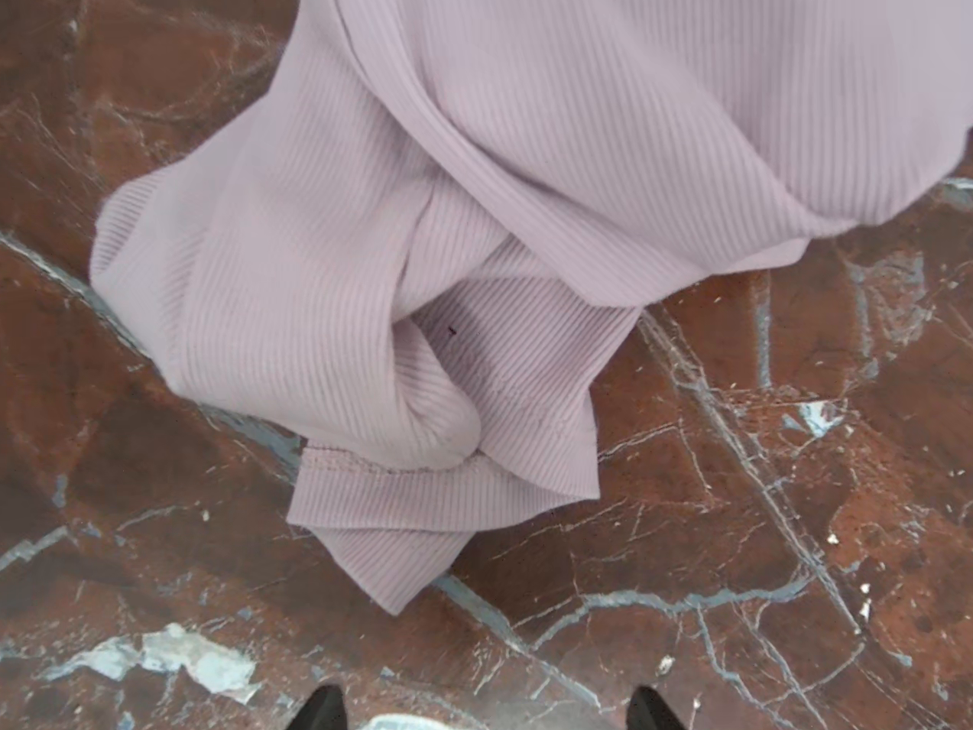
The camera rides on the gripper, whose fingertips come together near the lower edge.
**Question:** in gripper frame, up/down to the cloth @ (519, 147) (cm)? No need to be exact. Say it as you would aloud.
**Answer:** nine centimetres up

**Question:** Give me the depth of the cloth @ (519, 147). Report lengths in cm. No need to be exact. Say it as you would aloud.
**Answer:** ten centimetres

